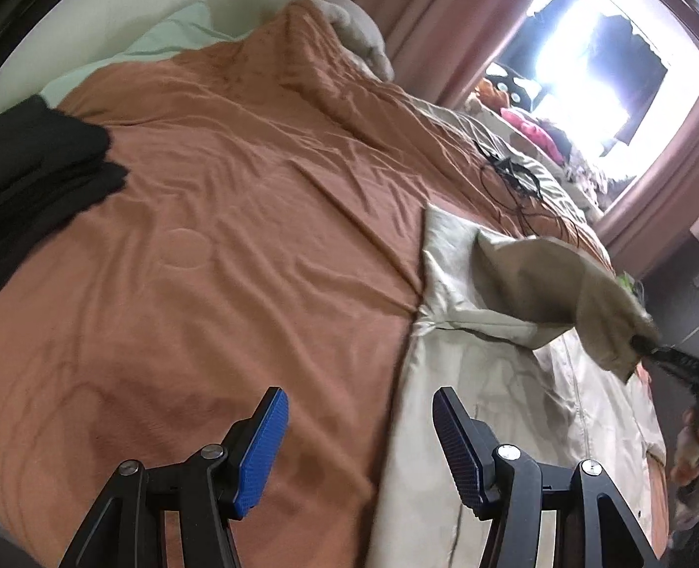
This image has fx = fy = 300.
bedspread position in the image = (208, 277)
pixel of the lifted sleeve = (576, 296)
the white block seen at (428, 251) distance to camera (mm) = White block not visible.
